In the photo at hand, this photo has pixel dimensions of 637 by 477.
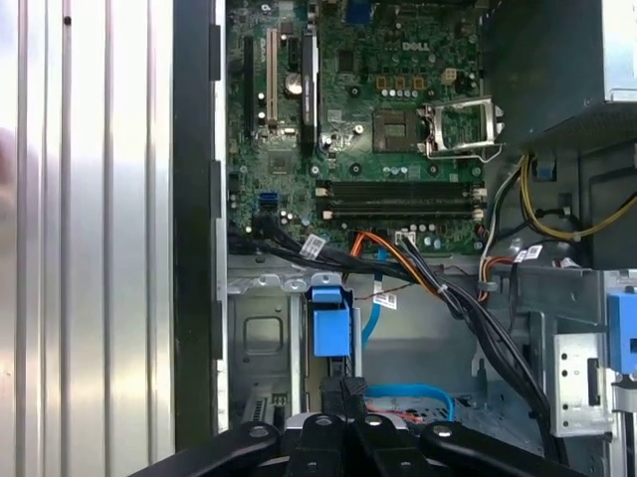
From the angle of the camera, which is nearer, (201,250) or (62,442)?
(201,250)

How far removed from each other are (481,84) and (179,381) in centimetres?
37.2

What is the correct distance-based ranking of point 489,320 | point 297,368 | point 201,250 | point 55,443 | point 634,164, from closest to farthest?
point 201,250, point 297,368, point 489,320, point 634,164, point 55,443

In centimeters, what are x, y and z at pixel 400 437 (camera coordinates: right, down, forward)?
(2.4, 5.5, 11.1)

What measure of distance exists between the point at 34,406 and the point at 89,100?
0.961 ft

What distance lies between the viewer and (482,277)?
0.366 meters

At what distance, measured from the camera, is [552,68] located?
29.1cm

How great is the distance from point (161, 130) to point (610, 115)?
37.0cm

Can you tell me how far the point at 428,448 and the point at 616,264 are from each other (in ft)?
1.099

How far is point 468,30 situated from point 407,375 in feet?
1.136

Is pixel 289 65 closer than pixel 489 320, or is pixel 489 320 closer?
pixel 489 320

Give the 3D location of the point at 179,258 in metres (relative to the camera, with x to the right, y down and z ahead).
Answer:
(-0.072, 0.008, 0.206)

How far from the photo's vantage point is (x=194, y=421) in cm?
20.4

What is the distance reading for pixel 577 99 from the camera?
0.265 meters

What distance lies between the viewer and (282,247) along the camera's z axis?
310 mm

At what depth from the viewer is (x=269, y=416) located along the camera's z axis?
320 millimetres

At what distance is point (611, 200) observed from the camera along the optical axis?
1.175 feet

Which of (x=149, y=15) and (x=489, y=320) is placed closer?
(x=489, y=320)

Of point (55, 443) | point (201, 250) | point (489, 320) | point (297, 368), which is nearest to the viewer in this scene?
point (201, 250)

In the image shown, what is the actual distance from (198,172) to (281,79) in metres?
0.199

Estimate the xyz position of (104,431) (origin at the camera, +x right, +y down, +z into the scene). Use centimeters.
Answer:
(-20.0, 17.6, 36.6)

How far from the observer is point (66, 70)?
14.80 inches

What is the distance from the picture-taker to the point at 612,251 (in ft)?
1.154
